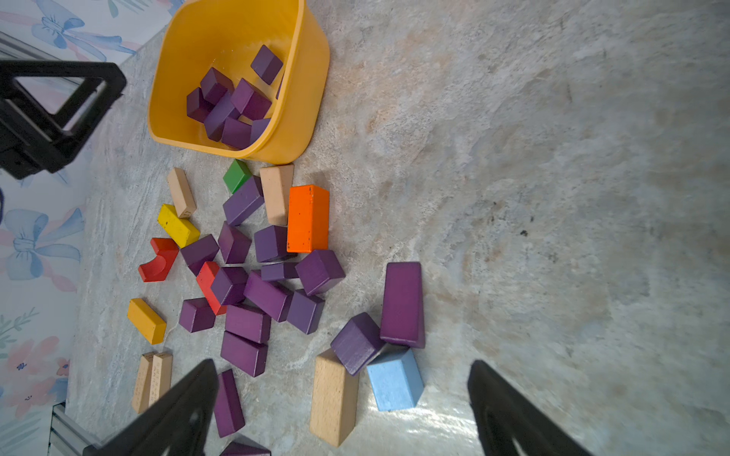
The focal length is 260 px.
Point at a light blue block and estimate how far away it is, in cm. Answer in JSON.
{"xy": [395, 381], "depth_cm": 20.1}
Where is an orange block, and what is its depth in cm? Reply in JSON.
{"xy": [308, 219], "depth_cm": 25.3}
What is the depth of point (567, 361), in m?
0.175
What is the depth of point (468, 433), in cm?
19.9
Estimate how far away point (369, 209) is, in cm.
25.4
